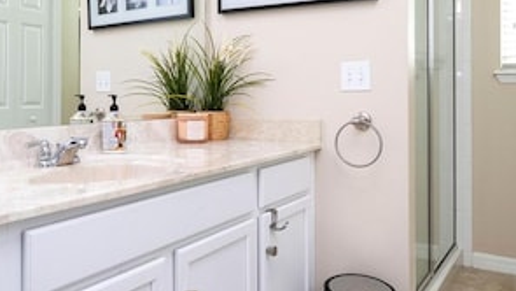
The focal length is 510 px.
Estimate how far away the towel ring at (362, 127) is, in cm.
193.7
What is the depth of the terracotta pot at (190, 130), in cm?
206.2
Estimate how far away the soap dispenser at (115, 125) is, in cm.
188.6
